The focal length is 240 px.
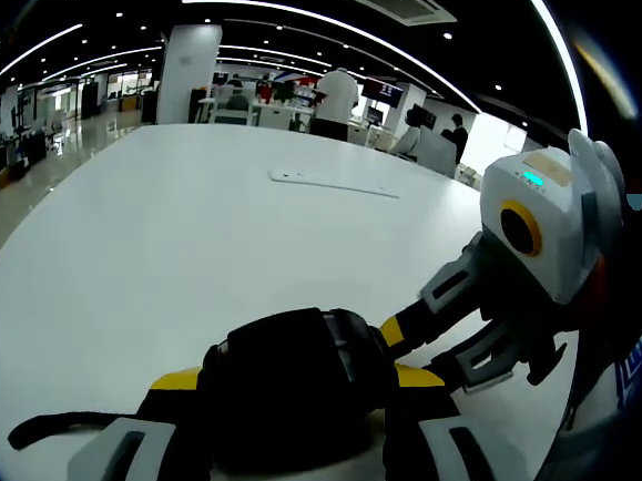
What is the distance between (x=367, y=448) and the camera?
0.103 meters

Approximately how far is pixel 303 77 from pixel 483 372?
7151mm

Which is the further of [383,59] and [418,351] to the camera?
[383,59]

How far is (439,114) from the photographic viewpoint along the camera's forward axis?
553.3 cm

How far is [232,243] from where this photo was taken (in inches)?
9.11

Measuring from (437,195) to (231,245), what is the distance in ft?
2.149

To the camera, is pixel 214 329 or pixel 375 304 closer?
pixel 214 329

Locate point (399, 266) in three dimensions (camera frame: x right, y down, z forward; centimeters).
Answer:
(9.7, 3.1, 27.8)

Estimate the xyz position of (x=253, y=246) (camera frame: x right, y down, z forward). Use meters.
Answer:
(-0.070, 0.006, 0.236)

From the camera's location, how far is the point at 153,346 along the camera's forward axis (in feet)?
0.393

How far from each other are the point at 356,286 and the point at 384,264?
0.205 feet

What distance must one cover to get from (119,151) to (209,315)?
53.7 centimetres

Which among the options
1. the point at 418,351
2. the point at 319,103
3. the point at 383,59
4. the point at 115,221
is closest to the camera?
the point at 418,351

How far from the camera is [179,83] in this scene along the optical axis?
3353mm

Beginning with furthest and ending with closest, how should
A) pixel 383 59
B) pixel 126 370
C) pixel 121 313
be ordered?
pixel 383 59, pixel 121 313, pixel 126 370

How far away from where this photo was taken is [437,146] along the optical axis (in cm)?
170.7

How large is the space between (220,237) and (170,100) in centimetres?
523.2

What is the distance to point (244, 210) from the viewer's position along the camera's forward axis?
290 millimetres

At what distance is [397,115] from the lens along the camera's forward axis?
5.537 meters

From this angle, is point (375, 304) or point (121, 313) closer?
point (121, 313)

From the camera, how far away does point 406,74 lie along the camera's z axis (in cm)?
492.4

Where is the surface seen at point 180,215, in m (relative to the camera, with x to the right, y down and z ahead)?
(-0.167, -0.032, 0.245)

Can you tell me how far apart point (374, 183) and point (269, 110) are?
3.041m
